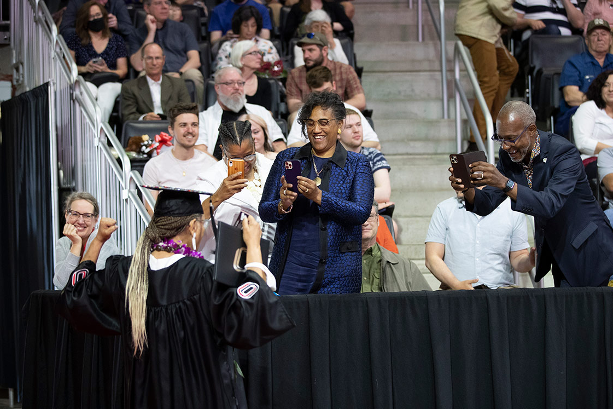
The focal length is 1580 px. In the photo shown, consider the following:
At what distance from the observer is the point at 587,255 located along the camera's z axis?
7774 millimetres

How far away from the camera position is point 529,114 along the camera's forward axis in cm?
765

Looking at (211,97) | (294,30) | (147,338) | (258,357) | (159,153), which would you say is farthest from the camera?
(294,30)

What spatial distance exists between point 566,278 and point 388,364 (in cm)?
143

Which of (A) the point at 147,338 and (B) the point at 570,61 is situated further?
(B) the point at 570,61

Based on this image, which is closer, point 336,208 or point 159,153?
point 336,208

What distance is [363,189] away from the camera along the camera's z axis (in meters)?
7.60

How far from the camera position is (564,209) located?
25.8ft

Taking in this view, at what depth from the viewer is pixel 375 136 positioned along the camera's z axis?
12.7 meters

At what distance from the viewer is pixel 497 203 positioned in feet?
26.4

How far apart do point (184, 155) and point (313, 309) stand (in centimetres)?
443

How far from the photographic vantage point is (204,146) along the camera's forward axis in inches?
478

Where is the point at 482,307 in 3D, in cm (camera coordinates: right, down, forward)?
(77, 45, 691)

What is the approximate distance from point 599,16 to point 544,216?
10.1 meters

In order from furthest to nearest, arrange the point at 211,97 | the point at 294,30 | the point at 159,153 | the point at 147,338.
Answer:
the point at 294,30 → the point at 211,97 → the point at 159,153 → the point at 147,338

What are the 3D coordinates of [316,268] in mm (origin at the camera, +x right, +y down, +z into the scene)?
(49, 300, 7403)

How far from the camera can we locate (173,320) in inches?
228

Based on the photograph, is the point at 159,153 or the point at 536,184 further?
the point at 159,153

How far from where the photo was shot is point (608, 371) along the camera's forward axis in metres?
6.91

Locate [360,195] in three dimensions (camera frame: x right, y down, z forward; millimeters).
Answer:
(256, -44, 7538)

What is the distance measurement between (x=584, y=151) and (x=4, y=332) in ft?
16.2

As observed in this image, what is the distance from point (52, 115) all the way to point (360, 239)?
17.0ft

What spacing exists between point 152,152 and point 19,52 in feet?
8.53
